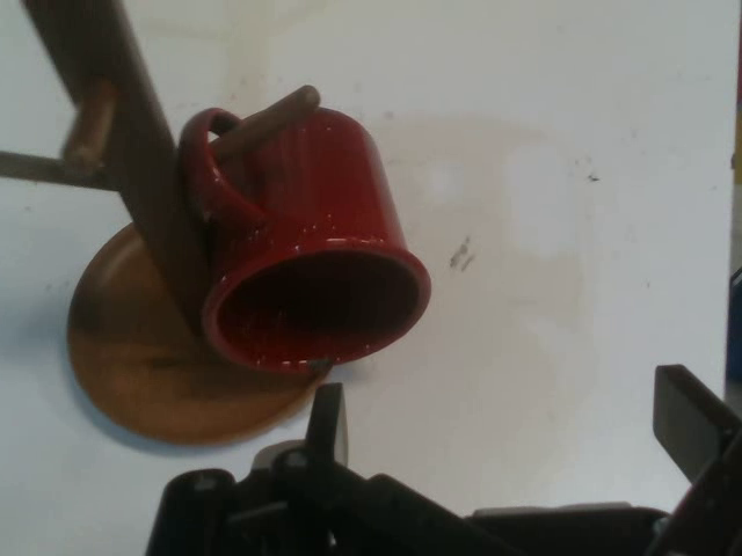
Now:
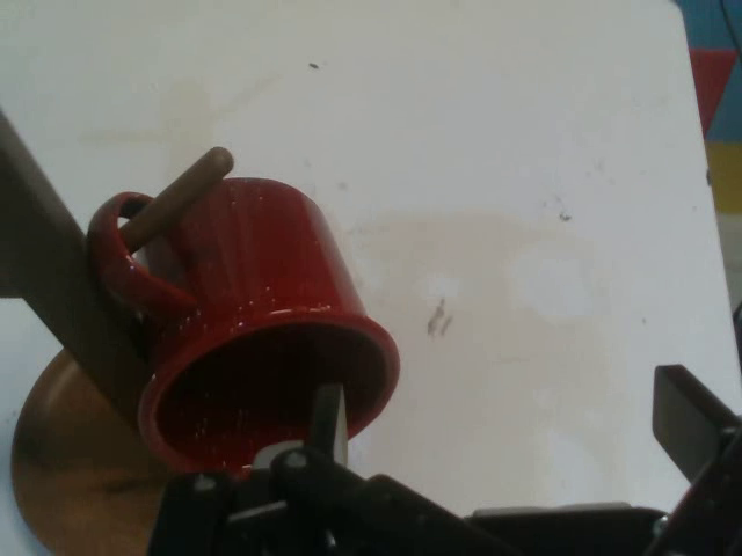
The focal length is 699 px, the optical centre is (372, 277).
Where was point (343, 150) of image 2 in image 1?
[394, 79]
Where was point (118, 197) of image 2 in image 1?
[209, 111]
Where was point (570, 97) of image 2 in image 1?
[619, 61]
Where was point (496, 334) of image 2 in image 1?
[512, 278]
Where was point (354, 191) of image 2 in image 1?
[399, 123]
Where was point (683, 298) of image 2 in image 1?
[686, 271]
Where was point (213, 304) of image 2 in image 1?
[281, 222]
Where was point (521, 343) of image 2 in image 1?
[532, 290]
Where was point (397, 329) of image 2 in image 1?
[422, 260]
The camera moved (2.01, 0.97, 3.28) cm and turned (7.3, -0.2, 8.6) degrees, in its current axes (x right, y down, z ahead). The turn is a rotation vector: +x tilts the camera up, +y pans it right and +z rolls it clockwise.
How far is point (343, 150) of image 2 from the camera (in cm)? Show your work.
In image 1: (394, 79)
Lens distortion: small
Corrected for the turn = (394, 79) rotated by (-7.3, 0.2, -8.6) degrees = (373, 171)
Disparity in x = 373 − 343 = 30 px
Pixels from centre = 373 − 372 = 1 px
Depth = (focal length × move right − pixels from centre × move ahead) ÷ disparity = (699 × 2.01 − 1 × 3.28) ÷ 30 = (1404.99 − 3.28) ÷ 30 = 1401.71 ÷ 30 = 46.7 cm
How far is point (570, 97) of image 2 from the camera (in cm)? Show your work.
In image 1: (619, 61)
Lens distortion: small
Corrected for the turn = (619, 61) rotated by (-7.3, 0.2, -8.6) degrees = (586, 122)
Disparity in y = 122 − 97 = 25 px
Pixels from centre = 122 − 277 = -155 px
Depth = (focal length × move down − pixels from centre × move ahead) ÷ disparity = (699 × 0.97 − (-155) × 3.28) ÷ 25 = (678.03 − (-508.4)) ÷ 25 = 1186.43 ÷ 25 = 47.5 cm
